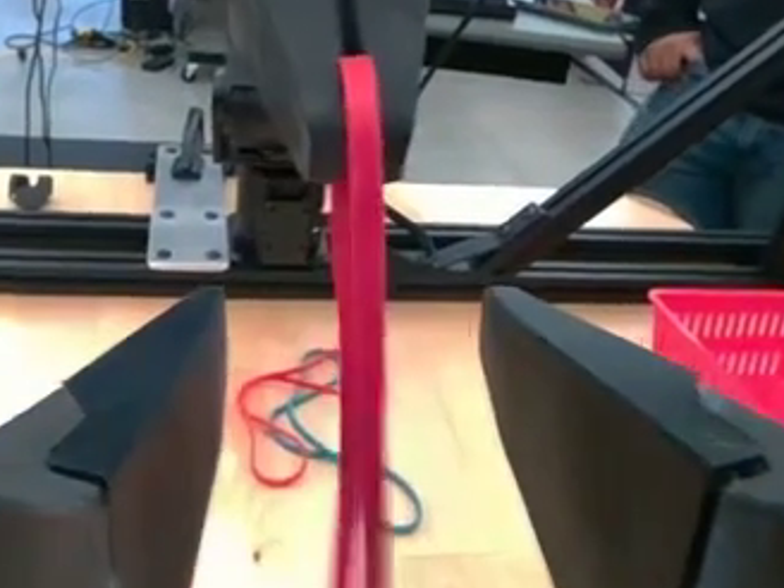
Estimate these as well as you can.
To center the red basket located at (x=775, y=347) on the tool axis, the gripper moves 27.2cm to the right and 17.6cm down.
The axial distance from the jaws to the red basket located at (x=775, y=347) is 29.4cm.
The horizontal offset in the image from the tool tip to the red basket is 27.2cm to the right.
